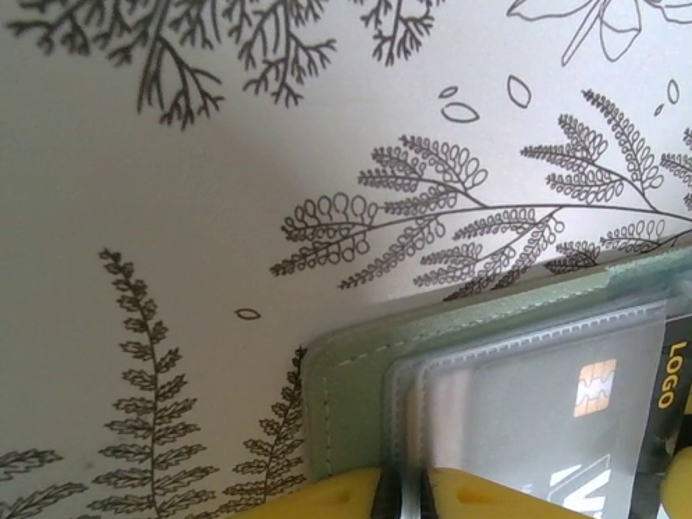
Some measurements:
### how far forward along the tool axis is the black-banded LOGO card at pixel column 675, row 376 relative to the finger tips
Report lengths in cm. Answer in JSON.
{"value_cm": 2}

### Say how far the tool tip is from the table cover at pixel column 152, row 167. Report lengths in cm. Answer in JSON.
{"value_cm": 7}

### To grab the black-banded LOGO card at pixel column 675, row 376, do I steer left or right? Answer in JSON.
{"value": "right"}

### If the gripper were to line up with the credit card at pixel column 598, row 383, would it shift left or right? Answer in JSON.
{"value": "right"}

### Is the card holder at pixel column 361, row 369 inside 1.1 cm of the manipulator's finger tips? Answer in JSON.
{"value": false}

